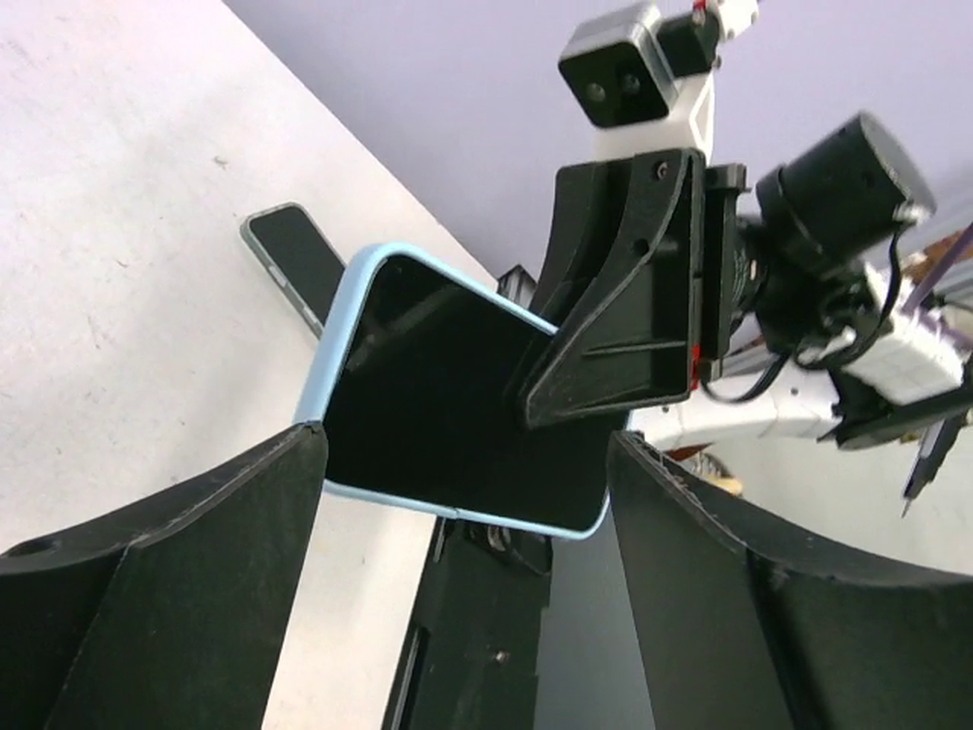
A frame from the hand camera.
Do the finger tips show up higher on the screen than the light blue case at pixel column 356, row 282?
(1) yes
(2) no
(2) no
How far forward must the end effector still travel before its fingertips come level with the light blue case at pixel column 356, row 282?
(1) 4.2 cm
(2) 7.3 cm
(1) 4.2 cm
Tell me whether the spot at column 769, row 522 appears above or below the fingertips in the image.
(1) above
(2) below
(2) below
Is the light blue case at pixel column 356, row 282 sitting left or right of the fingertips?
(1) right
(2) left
(2) left
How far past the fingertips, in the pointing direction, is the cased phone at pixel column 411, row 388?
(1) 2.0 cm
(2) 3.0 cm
(2) 3.0 cm
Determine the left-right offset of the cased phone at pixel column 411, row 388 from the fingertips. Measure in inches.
0.7 in left
